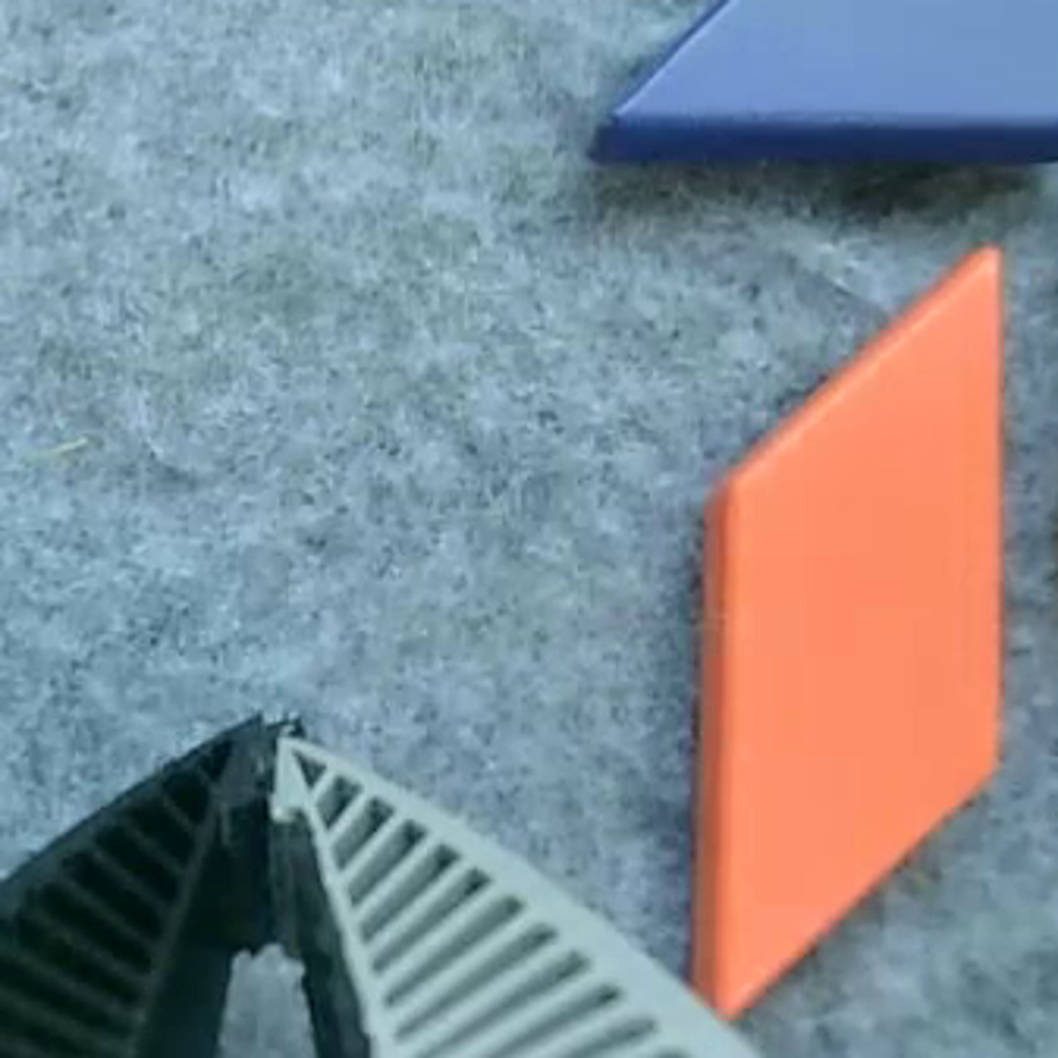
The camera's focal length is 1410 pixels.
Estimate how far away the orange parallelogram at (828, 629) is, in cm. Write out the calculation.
Actual span ~ 2.6 cm
Edges: (703, 624), (1001, 636)
Span in the image = sqrt((1001 - 703)**2 + (636 - 624)**2) = 298 px
Distance = focal length * actual span / span in the image = 1410 * 2.6 / 298 = 12.3 cm
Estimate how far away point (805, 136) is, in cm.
13.2
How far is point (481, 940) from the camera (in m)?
0.098
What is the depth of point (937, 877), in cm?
13.3
